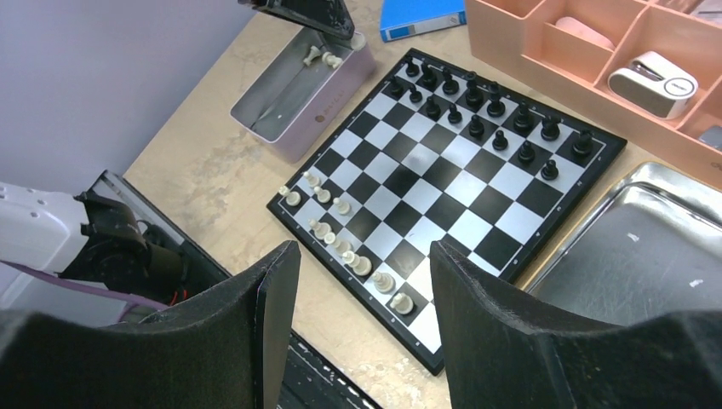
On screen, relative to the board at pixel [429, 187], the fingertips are lower.
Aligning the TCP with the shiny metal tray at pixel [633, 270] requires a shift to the right.
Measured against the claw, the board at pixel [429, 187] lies right.
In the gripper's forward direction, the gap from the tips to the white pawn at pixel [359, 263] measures 11.2cm.
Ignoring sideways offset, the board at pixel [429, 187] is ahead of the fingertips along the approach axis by 18.4cm.
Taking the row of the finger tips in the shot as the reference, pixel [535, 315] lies below it.
